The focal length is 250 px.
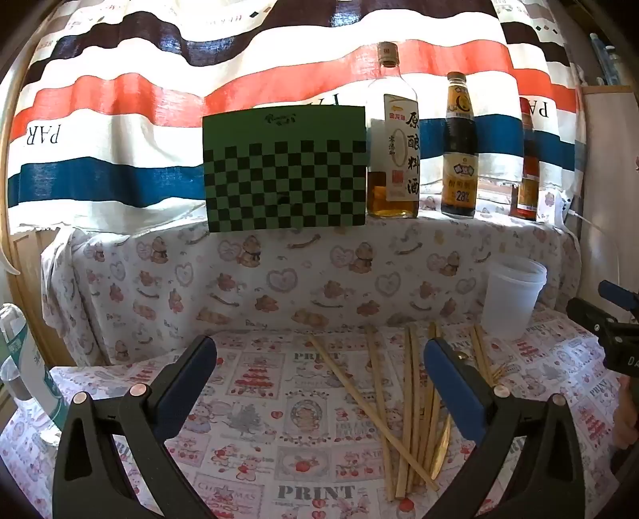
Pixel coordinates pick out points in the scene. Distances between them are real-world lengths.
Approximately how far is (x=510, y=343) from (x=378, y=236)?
0.244 m

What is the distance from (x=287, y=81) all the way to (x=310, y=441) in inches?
17.10

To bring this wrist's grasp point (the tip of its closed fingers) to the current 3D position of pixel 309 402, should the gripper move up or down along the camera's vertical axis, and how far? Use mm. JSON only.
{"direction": "down", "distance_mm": 93}

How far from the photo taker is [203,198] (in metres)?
0.319

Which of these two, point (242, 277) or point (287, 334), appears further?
point (287, 334)

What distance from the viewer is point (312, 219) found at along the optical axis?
25.7 cm

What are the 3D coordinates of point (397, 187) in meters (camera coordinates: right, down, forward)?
(0.099, -0.098, 0.284)

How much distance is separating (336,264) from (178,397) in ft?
0.783

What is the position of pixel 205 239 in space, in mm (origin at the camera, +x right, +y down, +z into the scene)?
(-136, -33, 273)

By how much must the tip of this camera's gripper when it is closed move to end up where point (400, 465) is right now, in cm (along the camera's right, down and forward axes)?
(6.2, 11.4, 0.1)

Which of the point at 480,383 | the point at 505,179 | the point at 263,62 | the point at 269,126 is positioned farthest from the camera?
the point at 505,179

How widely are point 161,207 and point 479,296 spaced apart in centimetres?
50.4

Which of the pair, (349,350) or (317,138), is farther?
(349,350)

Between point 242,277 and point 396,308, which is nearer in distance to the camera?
point 242,277

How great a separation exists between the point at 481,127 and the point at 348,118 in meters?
0.246

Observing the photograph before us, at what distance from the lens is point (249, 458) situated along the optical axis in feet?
0.468

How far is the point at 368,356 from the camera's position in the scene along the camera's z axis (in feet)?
0.883

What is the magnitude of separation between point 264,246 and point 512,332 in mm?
354

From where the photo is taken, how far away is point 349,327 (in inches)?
12.79

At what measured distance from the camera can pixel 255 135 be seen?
218mm

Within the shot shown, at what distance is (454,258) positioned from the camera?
30.4cm

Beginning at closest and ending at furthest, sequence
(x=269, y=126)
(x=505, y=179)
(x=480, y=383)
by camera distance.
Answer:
(x=480, y=383) < (x=269, y=126) < (x=505, y=179)

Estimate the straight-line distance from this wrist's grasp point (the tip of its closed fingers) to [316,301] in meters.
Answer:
0.173

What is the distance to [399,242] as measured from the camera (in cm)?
29.1

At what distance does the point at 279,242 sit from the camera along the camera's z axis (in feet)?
0.914

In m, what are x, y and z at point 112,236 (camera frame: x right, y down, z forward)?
(-0.301, -0.044, 0.263)

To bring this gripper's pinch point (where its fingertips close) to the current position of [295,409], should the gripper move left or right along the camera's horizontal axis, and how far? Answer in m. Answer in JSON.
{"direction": "left", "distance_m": 0.020}
